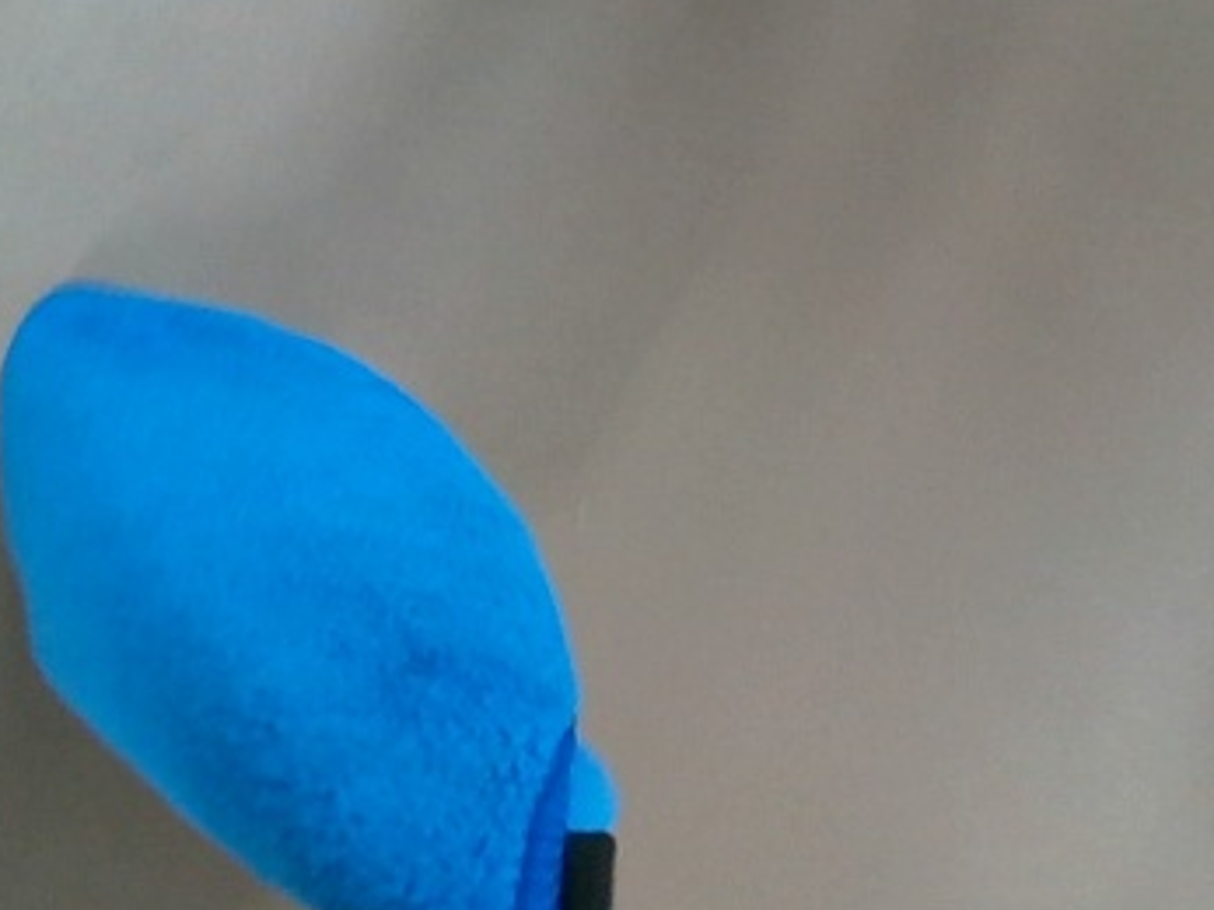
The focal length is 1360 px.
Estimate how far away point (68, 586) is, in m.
0.23
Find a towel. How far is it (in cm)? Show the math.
Pixel: (288, 600)
Edge pixels: (179, 806), (473, 463)
Span in the image = sqrt((473 - 179)^2 + (806 - 463)^2) = 452 px
Actual span ≈ 5.4 cm
Depth = focal length * actual span / span in the image = 1360 * 5.4 / 452 = 16.2 cm
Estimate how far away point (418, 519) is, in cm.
17.1
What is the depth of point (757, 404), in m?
0.49
